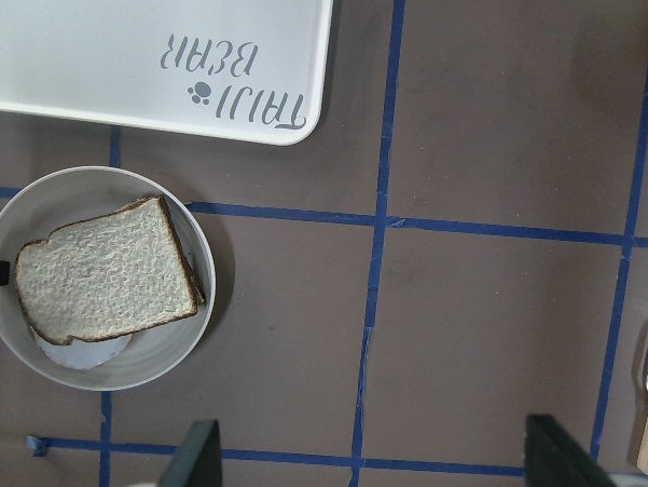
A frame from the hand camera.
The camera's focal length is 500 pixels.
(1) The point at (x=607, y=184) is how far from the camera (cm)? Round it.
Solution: 46cm
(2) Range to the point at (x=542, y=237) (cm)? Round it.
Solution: 47cm
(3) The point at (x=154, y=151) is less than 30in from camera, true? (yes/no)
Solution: yes
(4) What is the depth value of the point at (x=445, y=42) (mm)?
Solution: 448mm
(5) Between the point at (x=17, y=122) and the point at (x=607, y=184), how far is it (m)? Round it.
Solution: 0.54m
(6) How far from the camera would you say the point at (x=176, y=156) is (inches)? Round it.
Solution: 18in
